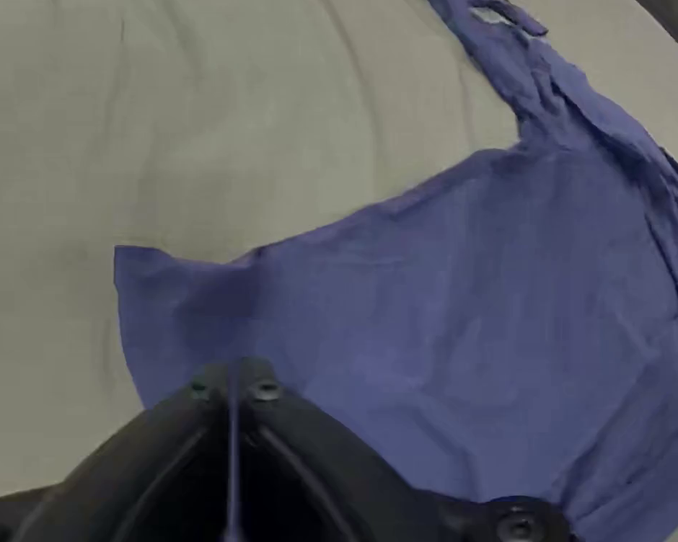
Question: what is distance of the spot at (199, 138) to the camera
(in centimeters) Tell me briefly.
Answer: That's 24.8 centimeters.

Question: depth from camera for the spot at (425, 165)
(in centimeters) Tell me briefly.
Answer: The spot at (425, 165) sits about 28.3 centimeters away.

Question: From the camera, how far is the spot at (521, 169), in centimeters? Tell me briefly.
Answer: Close to 28.4 centimeters.

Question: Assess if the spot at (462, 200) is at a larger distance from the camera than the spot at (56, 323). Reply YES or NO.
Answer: YES

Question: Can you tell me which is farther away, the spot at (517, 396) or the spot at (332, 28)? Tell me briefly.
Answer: It would be the spot at (332, 28).

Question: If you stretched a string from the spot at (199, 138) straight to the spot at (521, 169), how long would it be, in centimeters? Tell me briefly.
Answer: They're about 23.1 centimeters apart.

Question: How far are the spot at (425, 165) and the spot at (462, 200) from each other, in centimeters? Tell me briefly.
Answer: It's about 3.8 centimeters.

